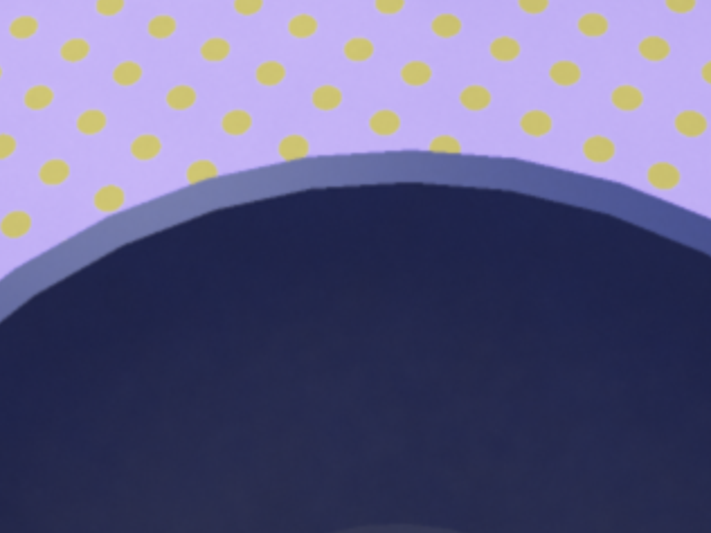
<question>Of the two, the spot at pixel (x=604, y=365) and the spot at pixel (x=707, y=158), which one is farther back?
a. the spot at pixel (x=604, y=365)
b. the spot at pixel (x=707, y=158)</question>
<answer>b</answer>
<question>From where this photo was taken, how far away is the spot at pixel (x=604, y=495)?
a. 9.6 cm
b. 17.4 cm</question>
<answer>a</answer>
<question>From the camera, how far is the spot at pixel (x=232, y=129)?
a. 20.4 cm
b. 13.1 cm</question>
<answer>b</answer>
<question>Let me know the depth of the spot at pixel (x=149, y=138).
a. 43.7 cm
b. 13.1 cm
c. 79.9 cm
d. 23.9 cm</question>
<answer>b</answer>
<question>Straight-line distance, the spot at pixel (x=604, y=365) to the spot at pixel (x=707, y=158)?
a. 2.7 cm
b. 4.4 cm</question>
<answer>b</answer>
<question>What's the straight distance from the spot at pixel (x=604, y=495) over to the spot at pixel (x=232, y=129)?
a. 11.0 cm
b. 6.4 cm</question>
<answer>b</answer>
